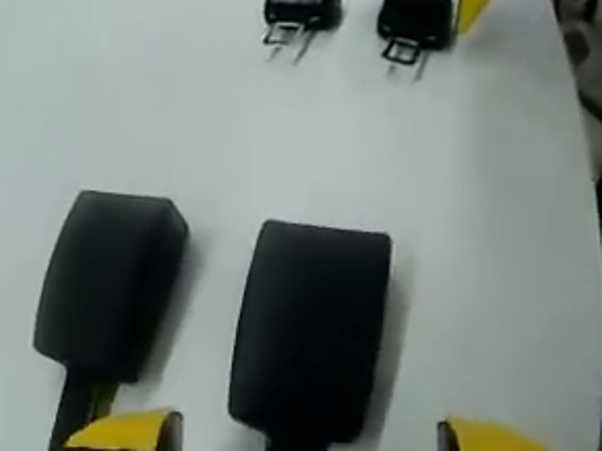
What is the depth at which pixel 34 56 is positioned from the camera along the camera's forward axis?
0.30 metres

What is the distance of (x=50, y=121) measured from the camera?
0.25m

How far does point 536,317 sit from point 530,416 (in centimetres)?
4.4

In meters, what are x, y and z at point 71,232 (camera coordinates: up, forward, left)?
(-0.004, 0.165, 0.096)

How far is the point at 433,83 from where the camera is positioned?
0.830ft

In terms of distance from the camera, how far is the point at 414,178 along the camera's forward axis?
210 mm

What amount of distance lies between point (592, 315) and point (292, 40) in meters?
0.25

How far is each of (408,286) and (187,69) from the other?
19.7 cm

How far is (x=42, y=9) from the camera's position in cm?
35.6

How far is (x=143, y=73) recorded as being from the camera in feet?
0.89

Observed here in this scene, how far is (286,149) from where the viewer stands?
22.3 cm

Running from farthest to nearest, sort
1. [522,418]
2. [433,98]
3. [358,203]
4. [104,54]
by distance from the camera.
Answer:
[104,54], [433,98], [358,203], [522,418]

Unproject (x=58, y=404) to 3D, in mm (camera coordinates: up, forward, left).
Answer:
(-73, 147, 97)

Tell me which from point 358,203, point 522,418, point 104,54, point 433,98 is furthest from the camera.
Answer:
point 104,54

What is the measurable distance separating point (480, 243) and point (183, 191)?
5.67 inches

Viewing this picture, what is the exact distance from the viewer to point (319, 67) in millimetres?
263

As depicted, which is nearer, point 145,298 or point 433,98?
point 145,298

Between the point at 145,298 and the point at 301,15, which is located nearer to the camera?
the point at 145,298

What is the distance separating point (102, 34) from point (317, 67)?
0.19 metres

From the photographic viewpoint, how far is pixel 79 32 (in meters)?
0.31

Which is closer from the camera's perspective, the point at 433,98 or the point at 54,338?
the point at 54,338

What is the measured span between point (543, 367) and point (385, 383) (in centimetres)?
6.7

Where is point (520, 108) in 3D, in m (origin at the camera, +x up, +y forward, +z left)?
(0.071, 0.240, -0.136)
